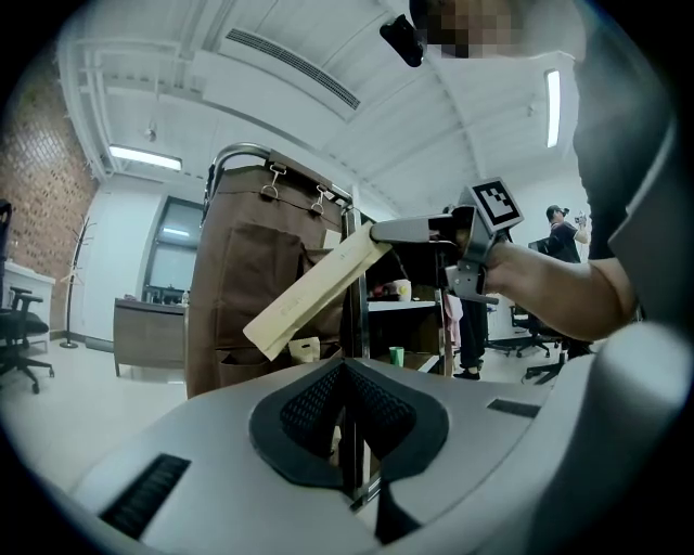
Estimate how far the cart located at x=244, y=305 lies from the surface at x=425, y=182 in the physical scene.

Close to 337.9 centimeters.

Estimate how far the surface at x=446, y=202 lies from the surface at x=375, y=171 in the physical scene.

Close to 177.1 centimeters.

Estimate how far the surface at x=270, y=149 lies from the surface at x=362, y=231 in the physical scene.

Close to 25.0 centimeters.

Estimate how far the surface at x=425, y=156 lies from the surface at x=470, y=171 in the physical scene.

Close to 93.0 centimeters.

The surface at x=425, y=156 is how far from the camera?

Roughly 205.2 centimeters from the viewpoint.

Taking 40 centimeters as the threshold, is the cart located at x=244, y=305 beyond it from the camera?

no

